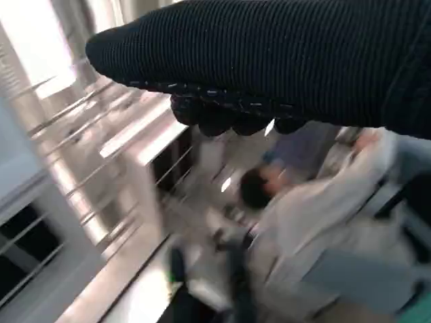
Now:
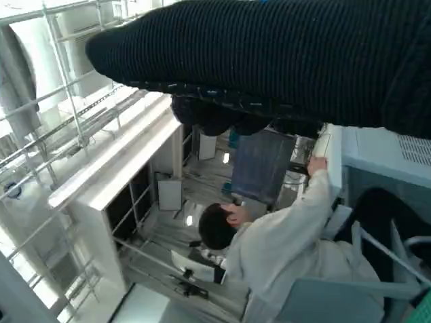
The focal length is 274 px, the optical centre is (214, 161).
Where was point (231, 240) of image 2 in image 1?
[268, 204]
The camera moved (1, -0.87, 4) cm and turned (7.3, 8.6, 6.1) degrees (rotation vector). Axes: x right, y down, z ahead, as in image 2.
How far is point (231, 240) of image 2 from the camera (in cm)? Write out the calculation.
Same point in image 1: (268, 204)
Lens distortion: small
Corrected for the turn = (268, 204) rotated by (-7.3, -8.6, -6.1) degrees = (233, 236)
Disparity in y = 236 - 240 = -4 px, too small to triangulate
Depth ≈ 121.1 cm
